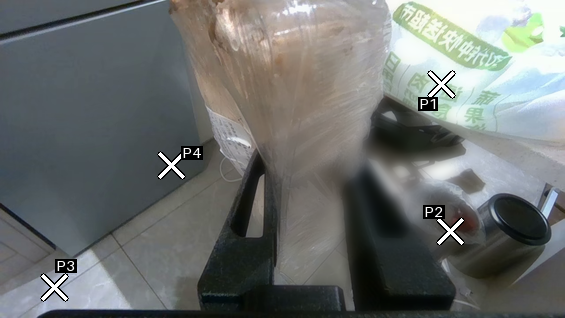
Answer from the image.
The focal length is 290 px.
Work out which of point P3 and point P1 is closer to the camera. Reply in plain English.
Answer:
In the comparison between point P3 and point P1, the closer to the camera is point P1.
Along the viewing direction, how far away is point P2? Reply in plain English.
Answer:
The range from the camera to point P2 is 0.898 meters.
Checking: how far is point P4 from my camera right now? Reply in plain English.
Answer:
Point P4 is at a depth of 1.135 meters.
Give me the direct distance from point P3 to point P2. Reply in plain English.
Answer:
Going straight from point P3 to point P2 covers 1.331 meters.
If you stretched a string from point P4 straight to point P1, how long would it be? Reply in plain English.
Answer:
The distance of point P4 from point P1 is about 1.006 meters.
